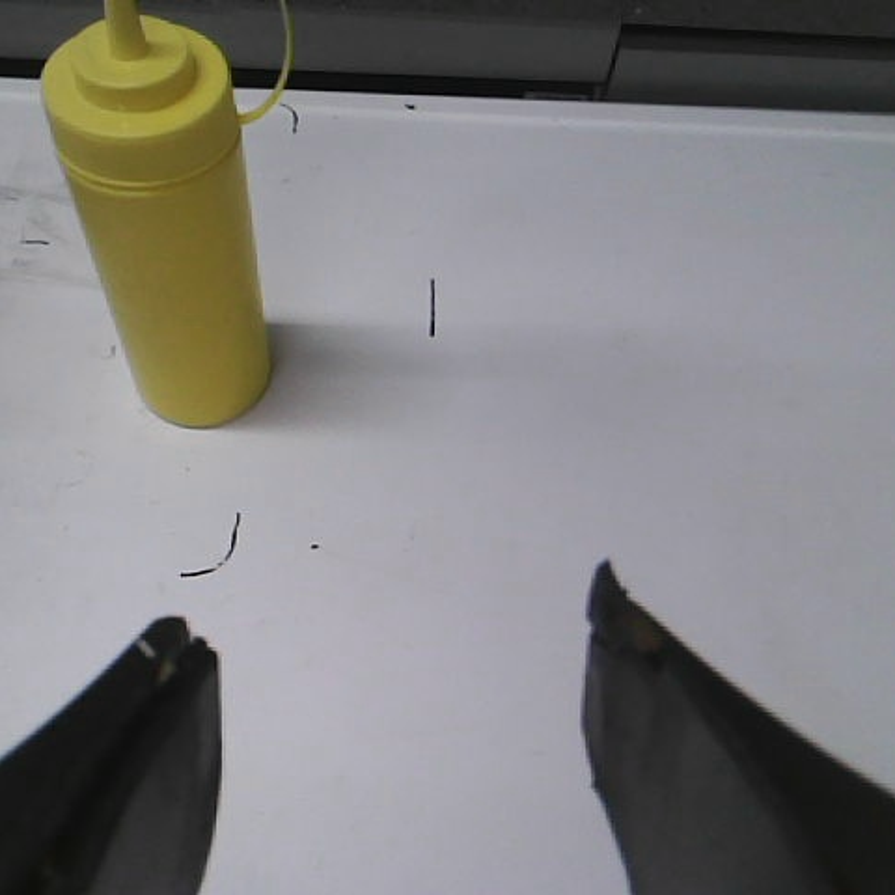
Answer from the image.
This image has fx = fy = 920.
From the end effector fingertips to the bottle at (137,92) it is 9 inches.
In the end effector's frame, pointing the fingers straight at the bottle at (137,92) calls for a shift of 3 inches to the left and 3 inches up.
